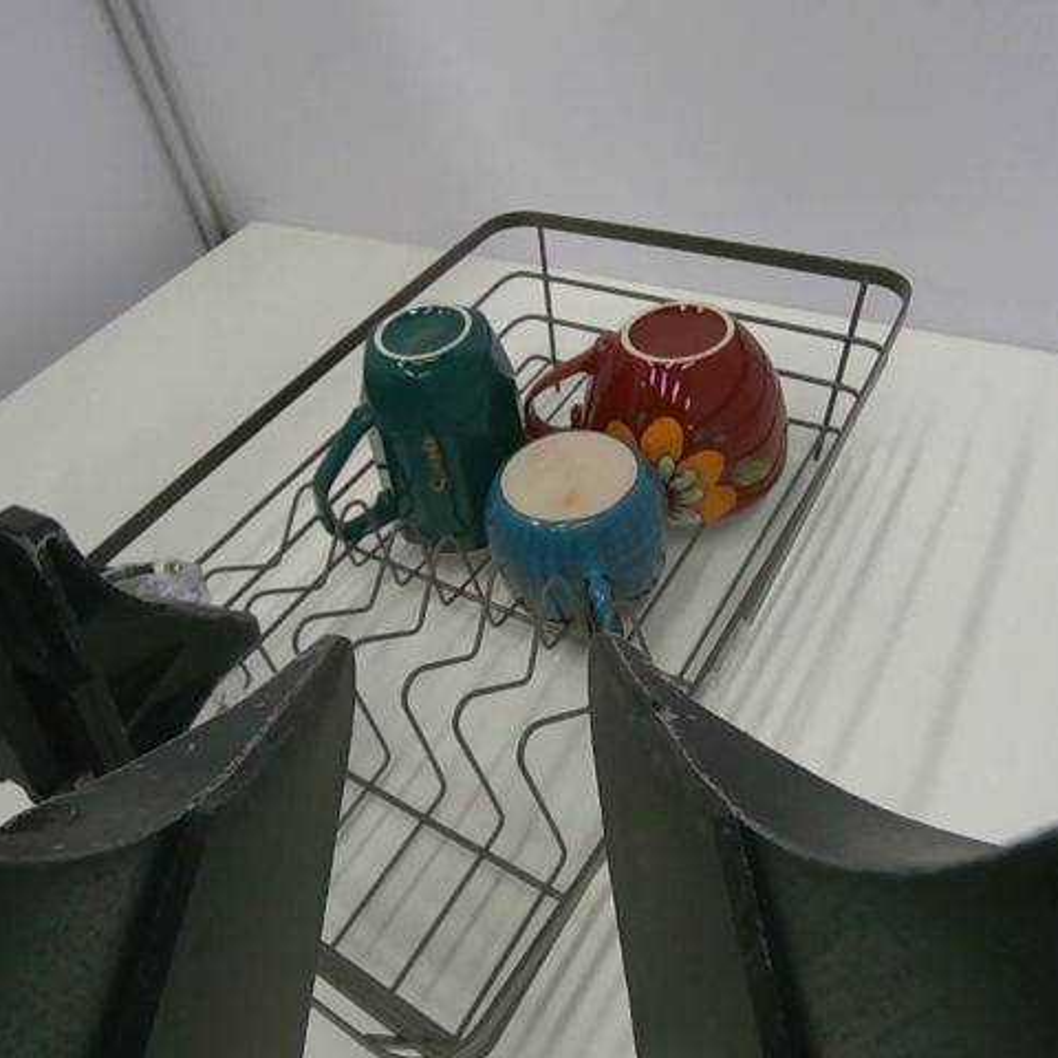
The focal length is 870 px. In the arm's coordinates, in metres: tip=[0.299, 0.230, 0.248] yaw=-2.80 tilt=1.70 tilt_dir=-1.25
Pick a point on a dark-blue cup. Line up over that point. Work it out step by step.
Dark-blue cup: pixel (576, 516)
Going straight down, the gripper lands: below the picture
Error right in the picture ≈ 0.021 m
Error up in the picture ≈ 0.186 m
Picture right, in the arm's axes = (cos(yaw), sin(yaw)) = (cos(-2.80), sin(-2.80)) = (-0.942, -0.335)
Picture up, in the arm's axes = (-sin(yaw), cos(yaw)) = (0.335, -0.942)
Move = error right · picture right + error up · picture up = 0.021 · (-0.942, -0.335) + 0.186 · (0.335, -0.942) = (0.043, -0.182) m
Goal = tip + move = (0.299, 0.230) + (0.043, -0.182) = (0.342, 0.048) m
Length of the move = √(0.043² + (-0.182)²) = 0.187 m
Lined up before moving (within 0.02 m)? 0.187 ≥ 0.02, so no
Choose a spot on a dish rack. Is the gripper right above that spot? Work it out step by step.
Dish rack: pixel (470, 854)
Going straight down, the gripper lands: below the picture
Error right in the picture ≈ -0.039 m
Error up in the picture ≈ 0.083 m
Picture right, in the arm's axes = (cos(yaw), sin(yaw)) = (cos(-2.80), sin(-2.80)) = (-0.942, -0.335)
Picture up, in the arm's axes = (-sin(yaw), cos(yaw)) = (0.335, -0.942)
Move = error right · picture right + error up · picture up = -0.039 · (-0.942, -0.335) + 0.083 · (0.335, -0.942) = (0.065, -0.065) m
Goal = tip + move = (0.299, 0.230) + (0.065, -0.065) = (0.364, 0.165) m
Length of the move = √(0.065² + (-0.065)²) = 0.092 m
Lined up (within 0.02 m)? 0.092 ≥ 0.02, so no
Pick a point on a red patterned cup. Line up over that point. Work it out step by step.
Red patterned cup: pixel (684, 384)
Going straight down, the gripper lands: below the picture
Error right in the picture ≈ 0.079 m
Error up in the picture ≈ 0.256 m
Picture right, in the arm's axes = (cos(yaw), sin(yaw)) = (cos(-2.80), sin(-2.80)) = (-0.942, -0.335)
Picture up, in the arm's axes = (-sin(yaw), cos(yaw)) = (0.335, -0.942)
Move = error right · picture right + error up · picture up = 0.079 · (-0.942, -0.335) + 0.256 · (0.335, -0.942) = (0.011, -0.268) m
Goal = tip + move = (0.299, 0.230) + (0.011, -0.268) = (0.310, -0.038) m
Length of the move = √(0.011² + (-0.268)²) = 0.268 m
Lined up before moving (within 0.02 m)? 0.268 ≥ 0.02, so no
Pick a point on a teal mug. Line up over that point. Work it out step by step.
Teal mug: pixel (439, 406)
Going straight down, the gripper lands: below the picture
Error right in the picture ≈ -0.036 m
Error up in the picture ≈ 0.240 m
Picture right, in the arm's axes = (cos(yaw), sin(yaw)) = (cos(-2.80), sin(-2.80)) = (-0.942, -0.335)
Picture up, in the arm's axes = (-sin(yaw), cos(yaw)) = (0.335, -0.942)
Move = error right · picture right + error up · picture up = -0.036 · (-0.942, -0.335) + 0.240 · (0.335, -0.942) = (0.114, -0.214) m
Goal = tip + move = (0.299, 0.230) + (0.114, -0.214) = (0.413, 0.016) m
Length of the move = √(0.114² + (-0.214)²) = 0.242 m
Lined up before moving (within 0.02 m)? 0.242 ≥ 0.02, so no
